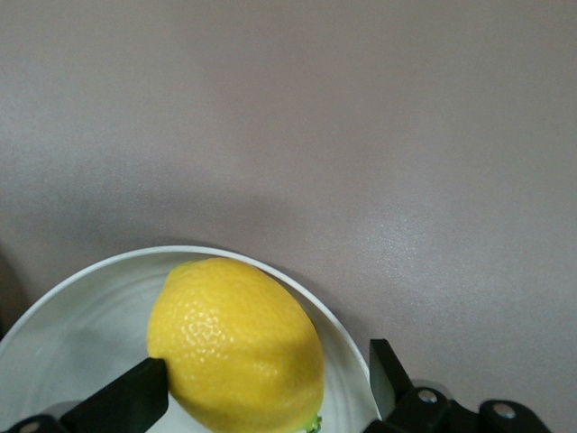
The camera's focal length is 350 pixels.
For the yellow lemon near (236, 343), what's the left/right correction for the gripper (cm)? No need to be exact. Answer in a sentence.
The left/right displacement of the yellow lemon near (236, 343) relative to the tool tip is 1 cm to the left.
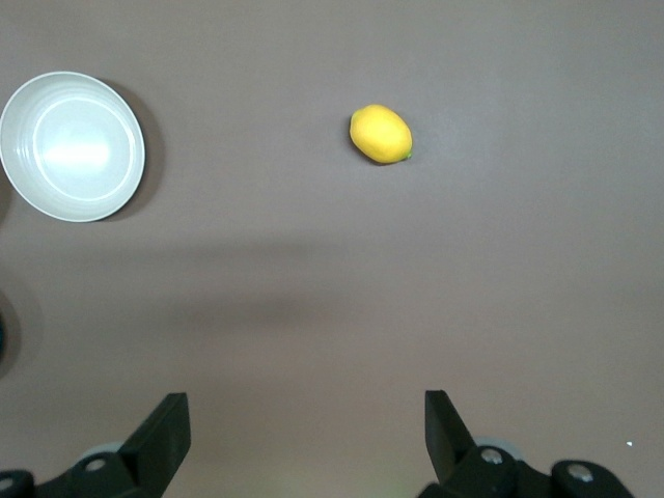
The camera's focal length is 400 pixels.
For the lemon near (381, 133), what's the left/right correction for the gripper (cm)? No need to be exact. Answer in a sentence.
The left/right displacement of the lemon near (381, 133) relative to the tool tip is 7 cm to the right.
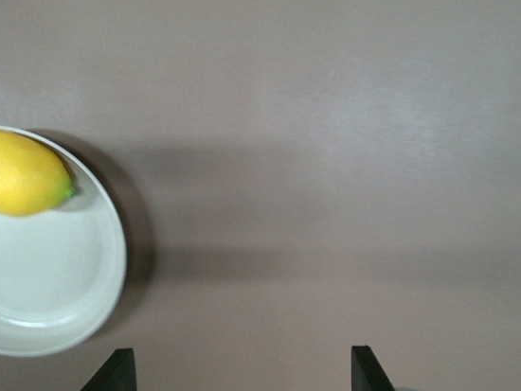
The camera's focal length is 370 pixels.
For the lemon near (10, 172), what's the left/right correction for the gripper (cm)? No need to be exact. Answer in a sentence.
The left/right displacement of the lemon near (10, 172) relative to the tool tip is 18 cm to the left.
